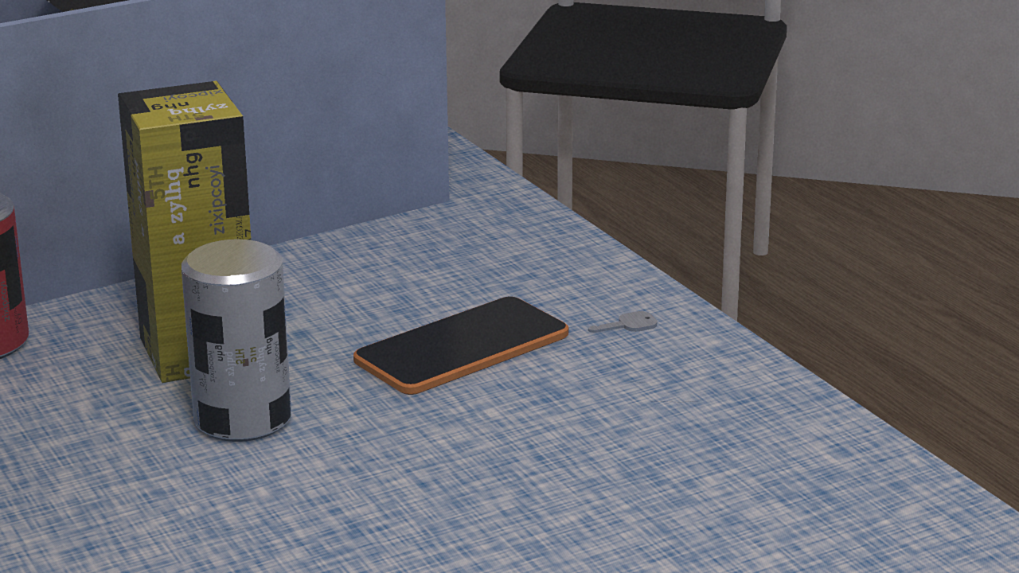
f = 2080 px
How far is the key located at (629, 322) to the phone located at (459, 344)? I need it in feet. About 0.4 feet.
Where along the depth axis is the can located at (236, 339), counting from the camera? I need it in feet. Around 4.4 feet.
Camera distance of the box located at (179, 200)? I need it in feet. 4.6 feet from the camera.
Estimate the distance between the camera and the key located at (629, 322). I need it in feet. 5.0 feet, roughly.
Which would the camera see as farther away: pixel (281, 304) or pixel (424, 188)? Pixel (424, 188) is deeper.
